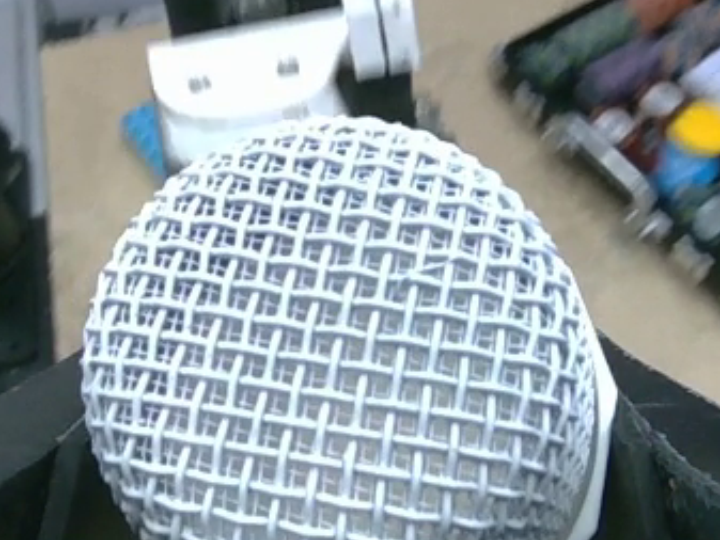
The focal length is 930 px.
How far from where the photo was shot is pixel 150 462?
3.40 inches

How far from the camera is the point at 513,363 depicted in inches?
3.43

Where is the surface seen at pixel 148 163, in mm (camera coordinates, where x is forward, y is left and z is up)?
(753, 172, 88)

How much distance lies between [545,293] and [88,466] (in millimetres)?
47

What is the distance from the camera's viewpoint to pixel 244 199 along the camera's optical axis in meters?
0.091

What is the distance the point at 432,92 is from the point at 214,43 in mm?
591

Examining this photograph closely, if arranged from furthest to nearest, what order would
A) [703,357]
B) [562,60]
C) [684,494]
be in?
[562,60]
[703,357]
[684,494]

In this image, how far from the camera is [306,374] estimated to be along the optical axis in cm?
8.6

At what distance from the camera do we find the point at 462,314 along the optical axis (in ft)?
0.286

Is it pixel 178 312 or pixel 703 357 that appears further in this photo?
pixel 703 357

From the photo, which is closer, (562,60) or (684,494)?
(684,494)

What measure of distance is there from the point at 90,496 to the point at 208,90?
12.5cm

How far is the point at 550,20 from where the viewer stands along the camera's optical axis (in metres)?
0.827

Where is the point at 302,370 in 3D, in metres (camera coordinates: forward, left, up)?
(0.086, 0.005, -0.009)

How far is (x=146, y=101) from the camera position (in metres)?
0.796

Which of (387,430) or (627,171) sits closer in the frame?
(387,430)

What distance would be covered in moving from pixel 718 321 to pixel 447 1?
1.254 ft

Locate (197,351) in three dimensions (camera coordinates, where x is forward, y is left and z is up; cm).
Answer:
(8.8, 1.5, -0.7)

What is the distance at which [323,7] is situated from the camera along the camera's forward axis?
0.282m

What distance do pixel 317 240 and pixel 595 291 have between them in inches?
24.17

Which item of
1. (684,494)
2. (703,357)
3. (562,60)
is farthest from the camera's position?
(562,60)

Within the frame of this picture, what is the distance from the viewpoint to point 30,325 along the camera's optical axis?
2.215ft

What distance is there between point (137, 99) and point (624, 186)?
0.416m
